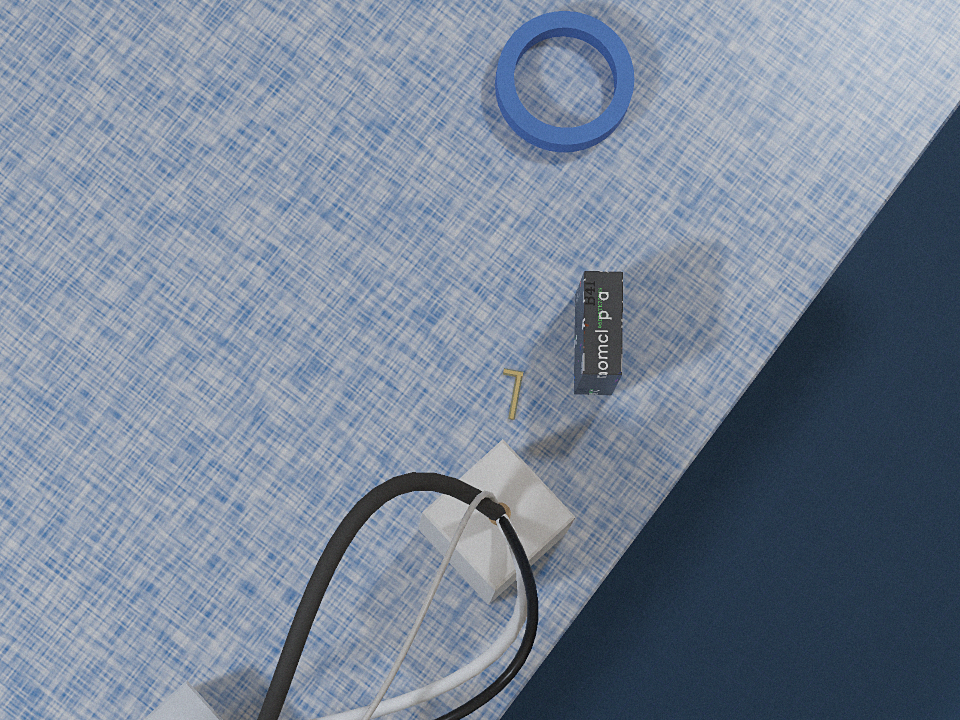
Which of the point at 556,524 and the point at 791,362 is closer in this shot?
the point at 556,524

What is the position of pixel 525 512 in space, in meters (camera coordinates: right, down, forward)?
(0.032, 0.106, 2.293)

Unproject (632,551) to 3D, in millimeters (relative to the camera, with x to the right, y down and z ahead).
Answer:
(139, 175, 3018)

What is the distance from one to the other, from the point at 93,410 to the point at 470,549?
305mm

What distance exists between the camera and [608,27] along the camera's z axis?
2430mm

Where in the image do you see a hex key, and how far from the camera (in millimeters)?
(515, 390), 2398 millimeters

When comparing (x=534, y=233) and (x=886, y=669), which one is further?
(x=886, y=669)

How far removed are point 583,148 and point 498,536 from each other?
32.0 cm

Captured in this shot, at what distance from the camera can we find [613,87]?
96.35 inches

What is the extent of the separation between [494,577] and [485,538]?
2.8 cm

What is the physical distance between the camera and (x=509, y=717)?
2.986 meters

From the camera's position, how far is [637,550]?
3.019 metres

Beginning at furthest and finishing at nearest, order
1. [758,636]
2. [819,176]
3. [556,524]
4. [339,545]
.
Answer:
[758,636]
[819,176]
[556,524]
[339,545]

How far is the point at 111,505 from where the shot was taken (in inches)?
93.42

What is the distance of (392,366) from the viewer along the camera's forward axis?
240.1 cm

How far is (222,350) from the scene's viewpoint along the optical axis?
239.7 centimetres

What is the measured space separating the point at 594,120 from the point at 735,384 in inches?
8.62

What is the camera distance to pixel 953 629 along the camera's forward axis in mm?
3020
